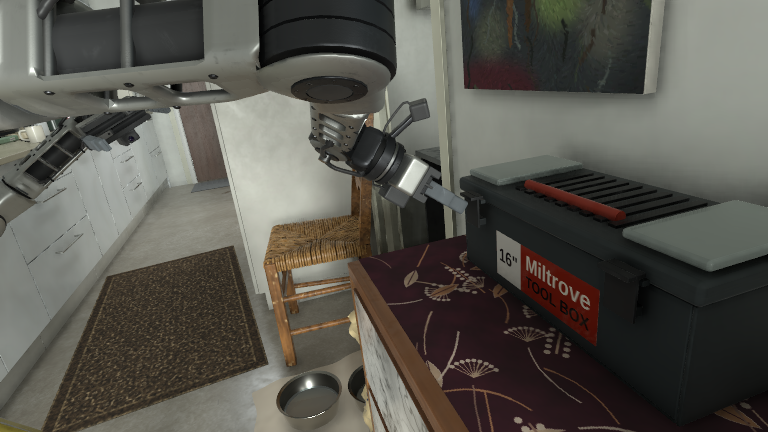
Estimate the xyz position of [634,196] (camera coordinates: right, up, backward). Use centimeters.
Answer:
(30.5, 2.4, -51.8)

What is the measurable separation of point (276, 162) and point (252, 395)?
0.981m

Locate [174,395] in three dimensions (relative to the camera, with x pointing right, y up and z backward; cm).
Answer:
(-79.5, -68.1, -161.2)

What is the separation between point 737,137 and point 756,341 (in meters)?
0.223

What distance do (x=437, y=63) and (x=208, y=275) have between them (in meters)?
2.071

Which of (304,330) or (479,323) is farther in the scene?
(304,330)

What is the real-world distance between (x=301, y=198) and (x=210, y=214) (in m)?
2.173

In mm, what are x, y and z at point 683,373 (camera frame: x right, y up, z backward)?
(259, -136, -368)

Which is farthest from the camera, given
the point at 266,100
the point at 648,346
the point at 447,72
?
the point at 266,100

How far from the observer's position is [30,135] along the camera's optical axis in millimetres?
2331

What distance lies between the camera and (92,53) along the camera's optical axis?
0.270 metres

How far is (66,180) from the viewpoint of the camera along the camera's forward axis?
2444 millimetres

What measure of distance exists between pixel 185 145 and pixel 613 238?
534.4 cm

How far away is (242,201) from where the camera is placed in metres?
1.947

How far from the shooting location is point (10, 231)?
1828 mm

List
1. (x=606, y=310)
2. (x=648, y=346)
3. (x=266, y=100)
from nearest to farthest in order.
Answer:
(x=648, y=346)
(x=606, y=310)
(x=266, y=100)

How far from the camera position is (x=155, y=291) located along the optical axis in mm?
2473

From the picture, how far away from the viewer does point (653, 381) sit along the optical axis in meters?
0.400

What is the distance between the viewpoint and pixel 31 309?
186.1 cm

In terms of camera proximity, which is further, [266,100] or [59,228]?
[59,228]

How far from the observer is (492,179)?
0.629 m

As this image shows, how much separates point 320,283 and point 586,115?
62.52 inches
